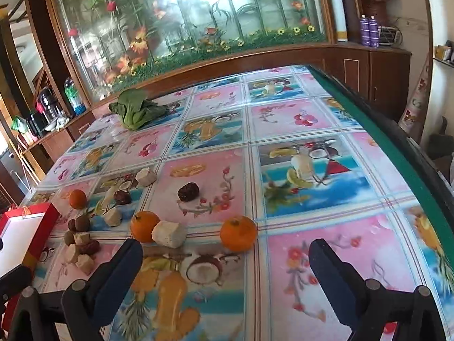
- If you tore the picture into two strips with a vertical tear separating the small orange near (x=238, y=230) from the brown fruit near (x=83, y=221), which strip would the brown fruit near (x=83, y=221) be on, the left or right strip?
= left
- If the robot shifts sideways to the camera's left, does it go away from or toward the brown fruit near (x=83, y=221)?
= toward
